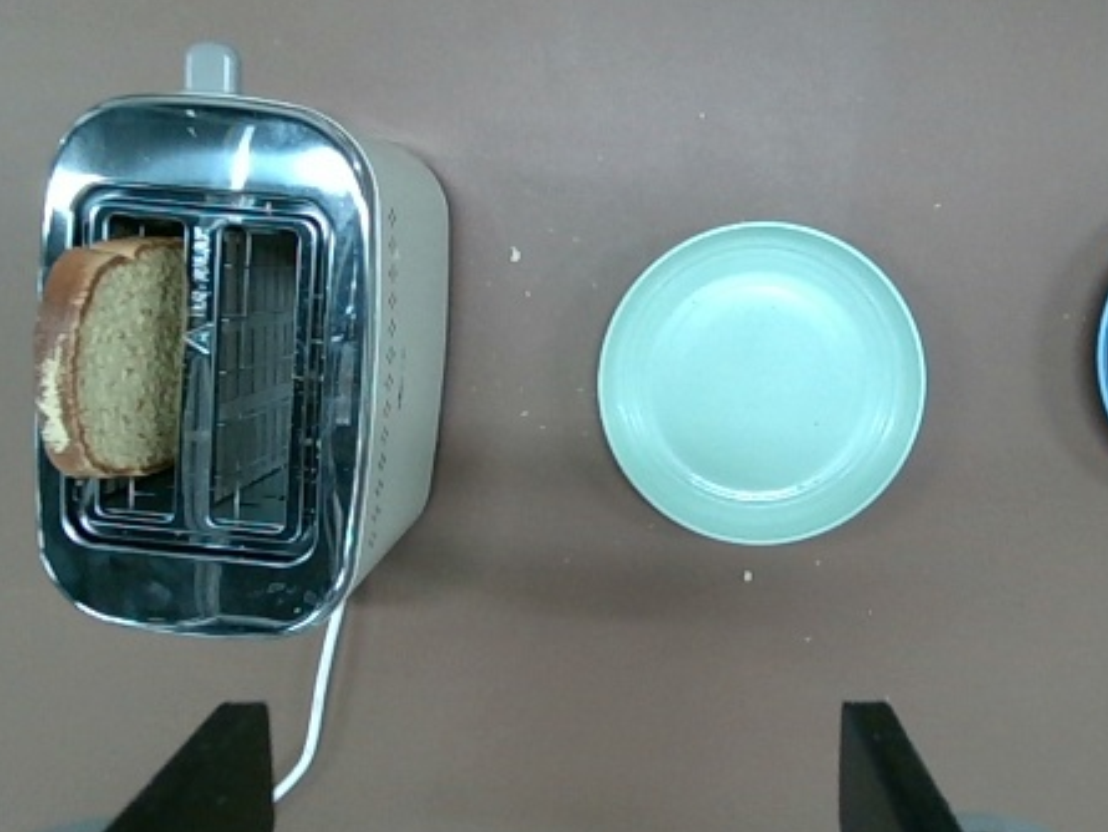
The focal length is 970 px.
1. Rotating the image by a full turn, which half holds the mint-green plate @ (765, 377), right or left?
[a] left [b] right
b
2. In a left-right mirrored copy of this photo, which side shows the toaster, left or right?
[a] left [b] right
b
